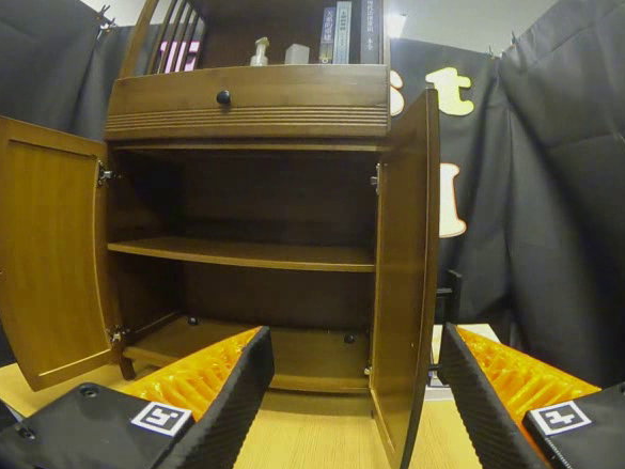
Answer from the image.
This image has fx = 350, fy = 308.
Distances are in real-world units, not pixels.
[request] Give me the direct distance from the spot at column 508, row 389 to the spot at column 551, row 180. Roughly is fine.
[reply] approx 110 cm
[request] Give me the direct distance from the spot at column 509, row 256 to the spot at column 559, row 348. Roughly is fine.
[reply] approx 47 cm
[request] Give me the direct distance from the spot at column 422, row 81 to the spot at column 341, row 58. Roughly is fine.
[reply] approx 80 cm
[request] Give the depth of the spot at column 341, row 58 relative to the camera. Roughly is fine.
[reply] It's 65 cm away.
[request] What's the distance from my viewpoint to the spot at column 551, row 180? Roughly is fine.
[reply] About 89 cm from the camera.
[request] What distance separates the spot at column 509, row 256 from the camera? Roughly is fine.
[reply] About 114 cm.
